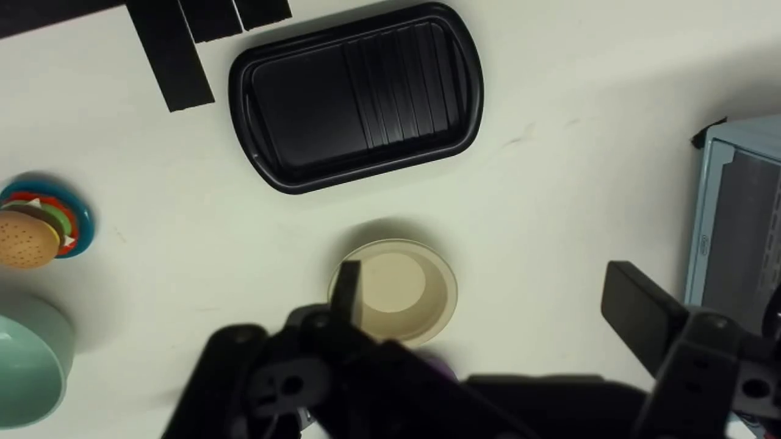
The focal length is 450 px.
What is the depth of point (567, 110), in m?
0.504
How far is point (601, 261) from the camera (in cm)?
58.7
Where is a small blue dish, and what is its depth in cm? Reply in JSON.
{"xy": [86, 225], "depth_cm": 50.9}
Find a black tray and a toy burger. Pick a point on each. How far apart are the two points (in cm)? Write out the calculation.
Black tray: at (305, 116), depth ≈ 48.4 cm
Toy burger: at (27, 238), depth ≈ 46.5 cm
Gap across the image ≈ 31.4 cm
Depth gap = 48.4 - 46.5 = 1.9 cm
Total distance = sqrt(gap across the image^2 + depth gap^2) = sqrt(31.4^2 + 1.9^2) = 31.5 cm
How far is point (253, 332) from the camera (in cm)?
11.0
